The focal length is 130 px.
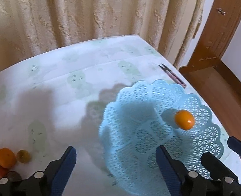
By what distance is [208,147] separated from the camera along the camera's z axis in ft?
0.639

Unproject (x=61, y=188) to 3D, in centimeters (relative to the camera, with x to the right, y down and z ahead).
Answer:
(-4.0, 6.0, 6.9)

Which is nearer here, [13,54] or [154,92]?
[154,92]

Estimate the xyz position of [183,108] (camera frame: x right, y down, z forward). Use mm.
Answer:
(128, 19, 250)

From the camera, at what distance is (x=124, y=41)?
0.434 m

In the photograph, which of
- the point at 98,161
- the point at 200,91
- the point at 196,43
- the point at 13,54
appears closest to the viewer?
the point at 98,161

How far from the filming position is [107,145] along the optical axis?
0.568 ft

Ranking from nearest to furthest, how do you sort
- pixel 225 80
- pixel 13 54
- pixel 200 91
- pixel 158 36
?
pixel 13 54
pixel 158 36
pixel 200 91
pixel 225 80

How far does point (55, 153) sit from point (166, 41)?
34.32 inches

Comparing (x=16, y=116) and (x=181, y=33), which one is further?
(x=181, y=33)

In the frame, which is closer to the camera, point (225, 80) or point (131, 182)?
point (131, 182)

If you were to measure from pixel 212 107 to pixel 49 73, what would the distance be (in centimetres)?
157.9

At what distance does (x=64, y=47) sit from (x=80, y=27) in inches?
11.84

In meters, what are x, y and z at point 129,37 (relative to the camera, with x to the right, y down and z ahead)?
(0.032, -0.223, 0.455)

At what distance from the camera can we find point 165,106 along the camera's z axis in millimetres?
259

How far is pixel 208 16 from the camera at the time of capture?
0.904 m

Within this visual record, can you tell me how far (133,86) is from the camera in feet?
0.767

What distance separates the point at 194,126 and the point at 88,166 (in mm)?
211

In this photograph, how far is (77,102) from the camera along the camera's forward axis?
0.268 metres

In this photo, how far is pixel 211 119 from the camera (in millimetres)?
212

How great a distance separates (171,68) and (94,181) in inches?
13.93

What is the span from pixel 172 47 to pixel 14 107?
0.910 m

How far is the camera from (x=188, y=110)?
245 mm
